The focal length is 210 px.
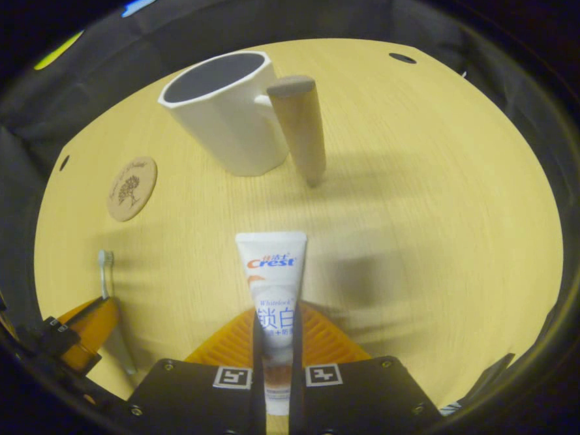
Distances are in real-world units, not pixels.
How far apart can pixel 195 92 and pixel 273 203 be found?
0.381ft

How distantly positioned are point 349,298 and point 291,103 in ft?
0.424

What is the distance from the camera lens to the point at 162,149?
19.2 cm

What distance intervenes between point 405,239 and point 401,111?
156 millimetres

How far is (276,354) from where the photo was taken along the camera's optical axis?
3.95 inches

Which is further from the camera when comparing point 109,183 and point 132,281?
point 109,183

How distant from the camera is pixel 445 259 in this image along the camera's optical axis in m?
0.125

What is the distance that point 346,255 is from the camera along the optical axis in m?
0.136

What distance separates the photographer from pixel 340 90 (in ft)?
0.629

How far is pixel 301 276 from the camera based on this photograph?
0.127 metres

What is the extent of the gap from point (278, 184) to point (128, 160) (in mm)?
205

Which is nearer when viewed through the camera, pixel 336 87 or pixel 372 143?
pixel 372 143

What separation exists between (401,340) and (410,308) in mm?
28

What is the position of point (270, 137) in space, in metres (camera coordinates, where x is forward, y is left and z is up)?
(0.127, 0.012, 0.059)

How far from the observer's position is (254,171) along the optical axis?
6.08 inches

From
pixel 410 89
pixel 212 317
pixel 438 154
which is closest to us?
pixel 212 317

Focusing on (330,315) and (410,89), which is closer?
(330,315)

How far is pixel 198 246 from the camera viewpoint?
5.86 inches

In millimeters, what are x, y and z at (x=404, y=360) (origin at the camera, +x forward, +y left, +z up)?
(103, -89, -119)

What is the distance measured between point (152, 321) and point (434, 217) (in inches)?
10.00

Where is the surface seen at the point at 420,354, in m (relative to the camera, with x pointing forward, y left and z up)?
(0.102, -0.103, -0.115)

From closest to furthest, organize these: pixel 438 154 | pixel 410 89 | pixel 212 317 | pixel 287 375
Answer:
pixel 287 375 → pixel 212 317 → pixel 438 154 → pixel 410 89

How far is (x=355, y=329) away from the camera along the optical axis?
118 mm
